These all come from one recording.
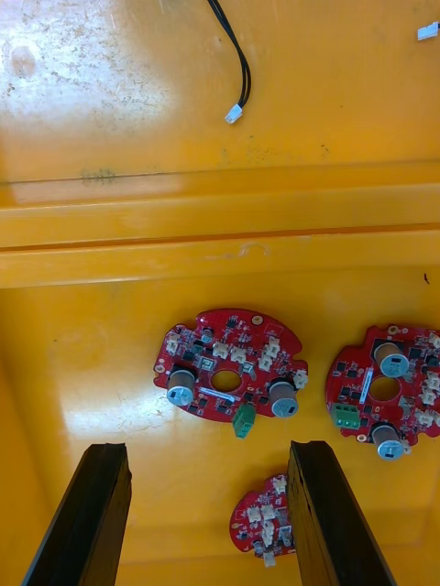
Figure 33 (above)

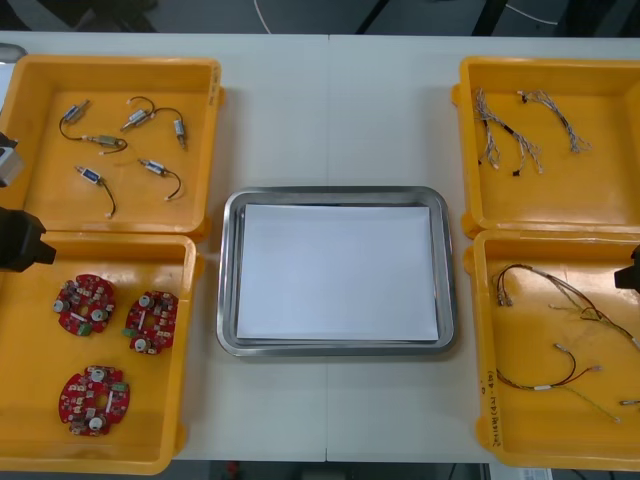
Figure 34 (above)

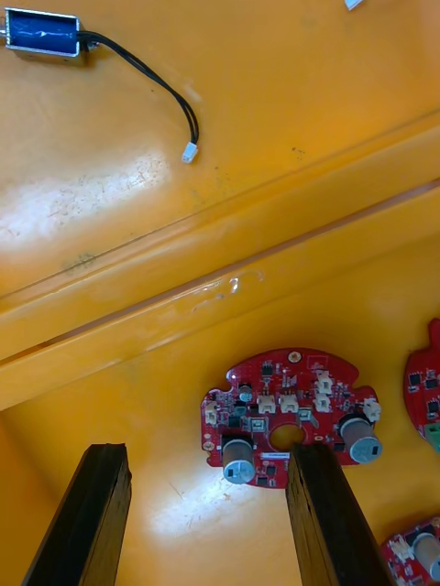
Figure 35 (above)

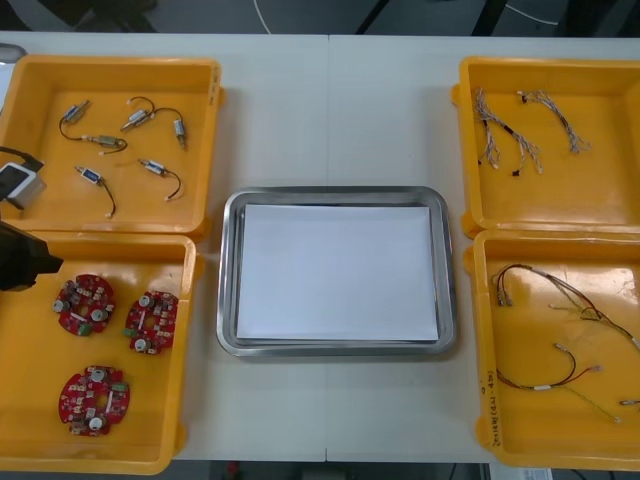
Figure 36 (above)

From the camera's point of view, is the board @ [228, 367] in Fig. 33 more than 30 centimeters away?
no

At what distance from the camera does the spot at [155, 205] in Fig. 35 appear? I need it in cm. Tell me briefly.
Roughly 17.8 centimeters.

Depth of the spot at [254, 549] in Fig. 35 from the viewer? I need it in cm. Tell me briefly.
Roughly 21.6 centimeters.

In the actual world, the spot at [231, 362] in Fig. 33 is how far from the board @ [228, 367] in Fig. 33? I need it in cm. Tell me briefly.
Somewhere around 0.5 centimeters.

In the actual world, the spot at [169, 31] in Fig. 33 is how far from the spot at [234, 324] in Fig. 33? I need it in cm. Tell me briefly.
About 15.3 centimeters.

